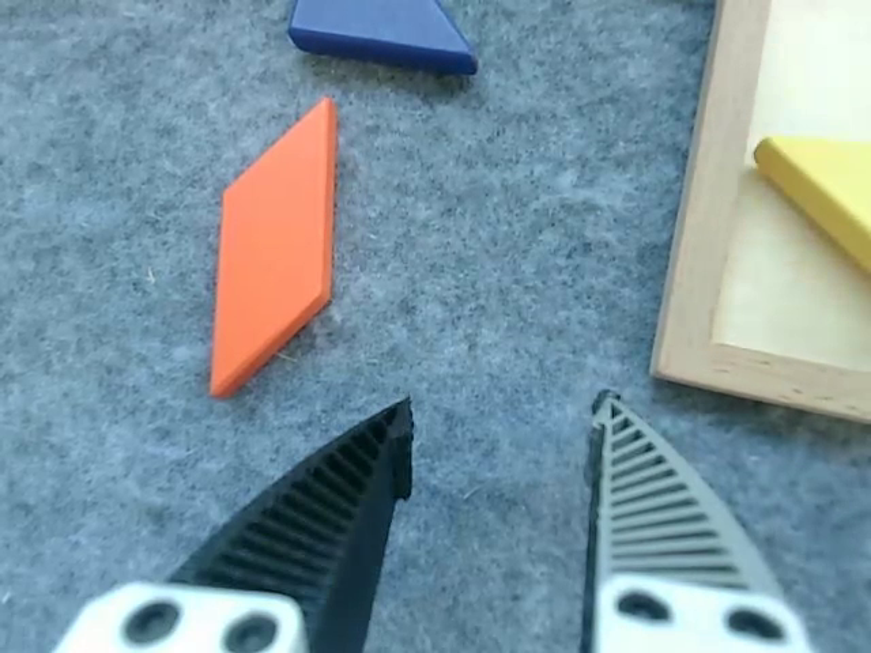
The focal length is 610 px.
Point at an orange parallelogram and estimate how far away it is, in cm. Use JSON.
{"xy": [272, 245], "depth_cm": 14.0}
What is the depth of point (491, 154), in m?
0.146
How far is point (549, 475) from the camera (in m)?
0.133
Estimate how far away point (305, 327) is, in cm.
14.5
